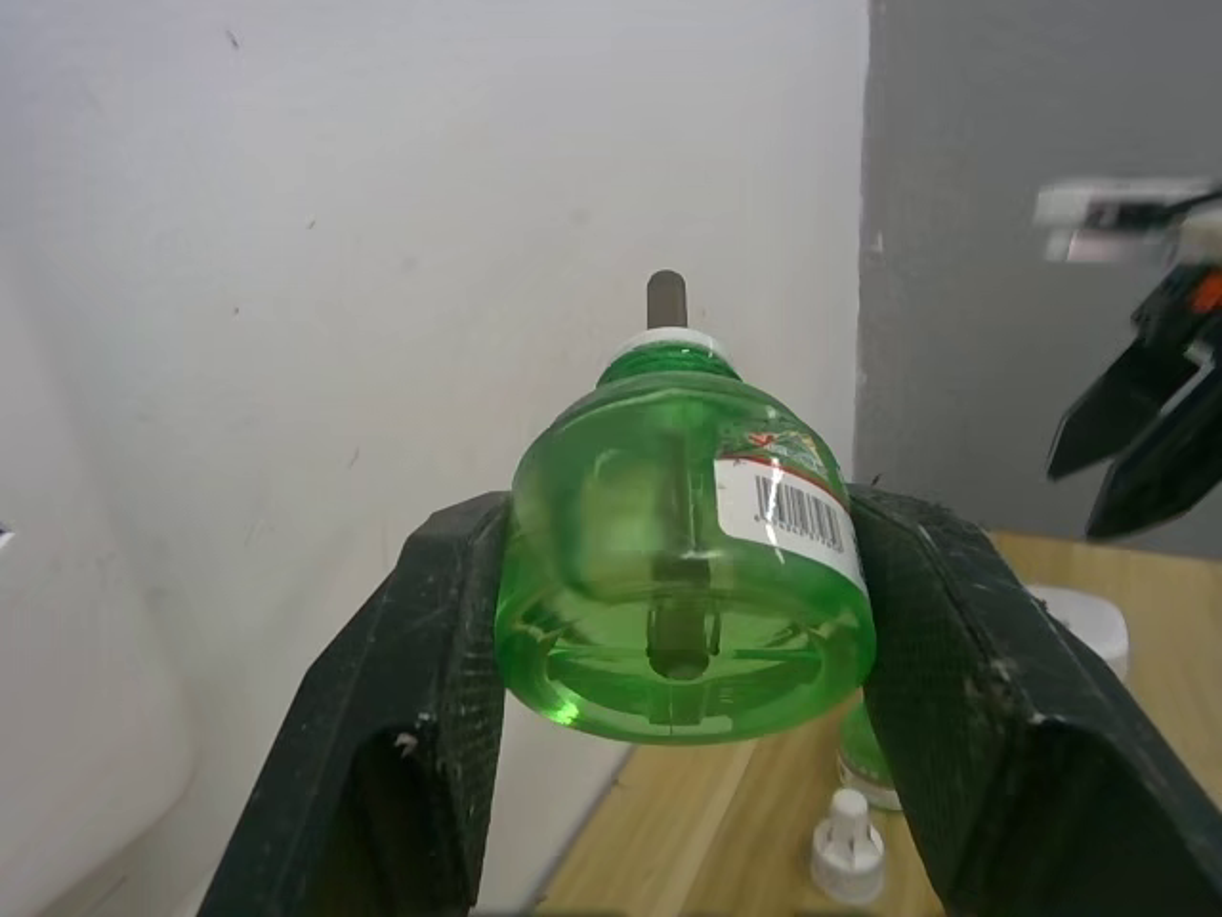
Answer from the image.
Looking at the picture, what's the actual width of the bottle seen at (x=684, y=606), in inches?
1.5 in
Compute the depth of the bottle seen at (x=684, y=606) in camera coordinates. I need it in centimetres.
7.3 cm
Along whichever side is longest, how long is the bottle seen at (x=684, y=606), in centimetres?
5.9 cm
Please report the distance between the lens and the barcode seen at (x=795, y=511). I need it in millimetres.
77 mm
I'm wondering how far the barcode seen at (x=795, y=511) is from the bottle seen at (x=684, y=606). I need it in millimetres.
15 mm
